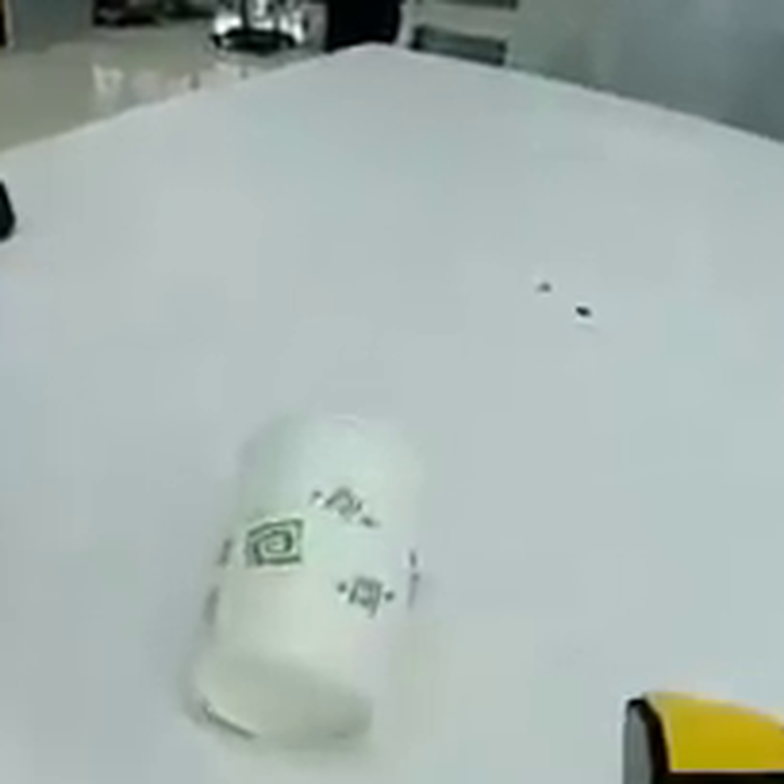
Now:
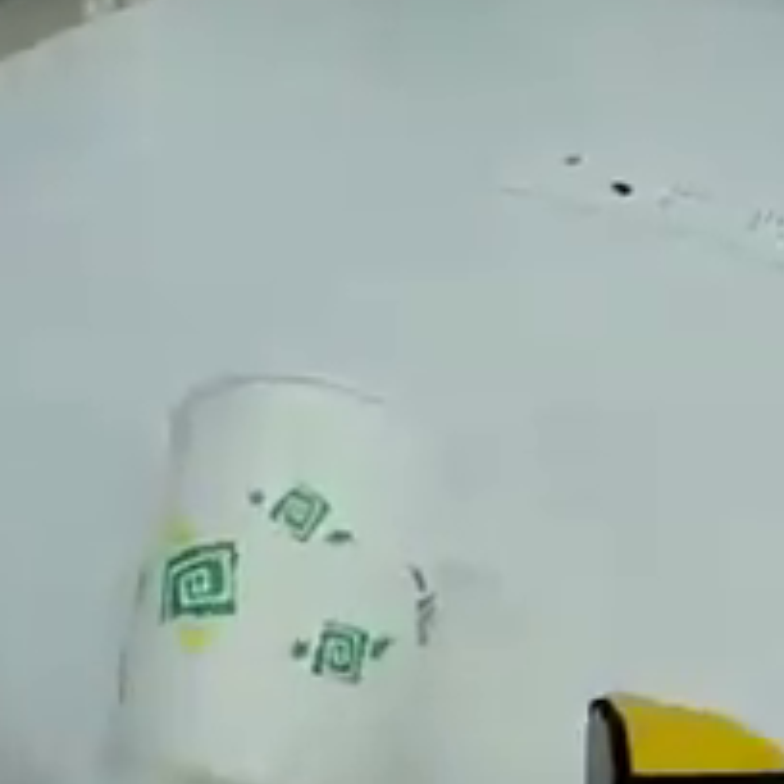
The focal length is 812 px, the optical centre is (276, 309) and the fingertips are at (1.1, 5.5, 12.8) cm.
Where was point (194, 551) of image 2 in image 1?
[271, 524]
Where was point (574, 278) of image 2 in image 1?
[562, 371]
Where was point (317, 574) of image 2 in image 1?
[354, 546]
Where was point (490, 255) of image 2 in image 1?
[487, 349]
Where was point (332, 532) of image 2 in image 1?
[363, 519]
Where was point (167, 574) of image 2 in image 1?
[248, 540]
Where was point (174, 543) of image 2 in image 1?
[254, 520]
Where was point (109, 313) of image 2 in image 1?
[166, 369]
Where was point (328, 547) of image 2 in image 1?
[360, 530]
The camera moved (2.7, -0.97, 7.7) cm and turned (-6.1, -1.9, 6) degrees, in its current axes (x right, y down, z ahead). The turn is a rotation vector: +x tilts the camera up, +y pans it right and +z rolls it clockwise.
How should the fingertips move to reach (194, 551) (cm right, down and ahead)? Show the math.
In image 1: (271, 524)
Lens distortion: small
Corrected for the turn = (271, 524) rotated by (6.1, 1.9, -6) degrees = (315, 432)
Shift in x = 315 - 194 = 121 px
Pixels from centre = 315 - 276 = 39 px
Depth = (focal length * move right - pixels from centre * move ahead) / shift = (812 * 2.7 - 39 * 7.7) / 121 = (2192.4 - 300.3) / 121 = 1892.1 / 121 = 15.6 cm
Right of the camera ≈ -1.6 cm
Down from the camera ≈ 4.8 cm
From the fingertips = (right, down, depth) - fingertips = (-1.6, 4.8, 15.6) - (1.1, 5.5, 12.8) = (-2.7, -0.7, 2.8) cm
Between the fingers? no
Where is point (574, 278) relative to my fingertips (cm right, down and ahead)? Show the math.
In image 1: (562, 371)
Lens distortion: too large to triangulate
Depth ≈ 31.3 cm
Right of the camera ≈ 12.1 cm
Down from the camera ≈ -1.2 cm
From the fingertips = (right, down, depth) - fingertips = (12.1, -1.2, 31.3) - (1.1, 5.5, 12.8) = (11.0, -6.7, 18.5) cm
Between the fingers? no
